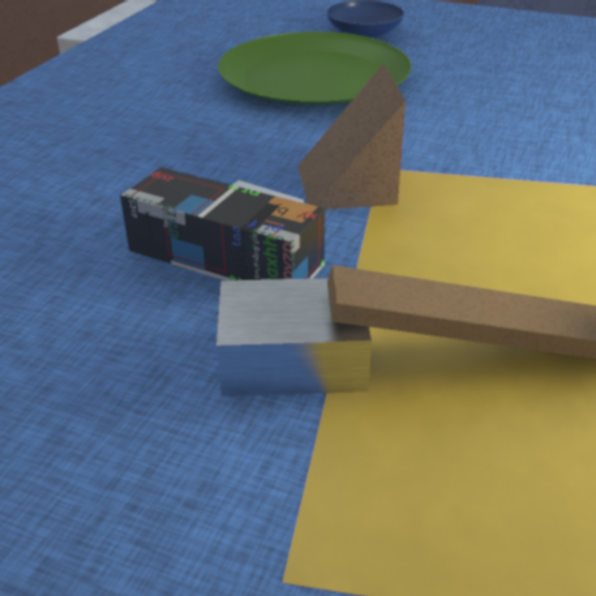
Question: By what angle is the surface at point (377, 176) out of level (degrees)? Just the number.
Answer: 90

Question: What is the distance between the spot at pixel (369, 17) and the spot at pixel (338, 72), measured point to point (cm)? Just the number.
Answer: 21.0

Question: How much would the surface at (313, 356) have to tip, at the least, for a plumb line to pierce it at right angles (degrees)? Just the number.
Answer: 90

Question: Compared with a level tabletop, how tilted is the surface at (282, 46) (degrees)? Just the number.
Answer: 21

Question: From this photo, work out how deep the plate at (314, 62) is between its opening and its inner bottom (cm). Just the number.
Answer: 1.6

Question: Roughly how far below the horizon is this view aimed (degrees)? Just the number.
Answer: 36

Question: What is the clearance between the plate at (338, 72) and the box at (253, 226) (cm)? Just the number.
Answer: 25.4

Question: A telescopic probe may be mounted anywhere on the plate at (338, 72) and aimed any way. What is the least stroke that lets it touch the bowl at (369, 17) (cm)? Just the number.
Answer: 1.4

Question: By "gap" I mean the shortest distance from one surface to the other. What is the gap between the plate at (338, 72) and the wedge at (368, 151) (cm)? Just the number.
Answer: 11.4

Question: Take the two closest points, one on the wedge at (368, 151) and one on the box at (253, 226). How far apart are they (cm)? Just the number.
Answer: 7.4

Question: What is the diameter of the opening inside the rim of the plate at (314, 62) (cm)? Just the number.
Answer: 23.9

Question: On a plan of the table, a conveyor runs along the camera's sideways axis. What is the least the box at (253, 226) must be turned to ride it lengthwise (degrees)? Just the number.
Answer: 28

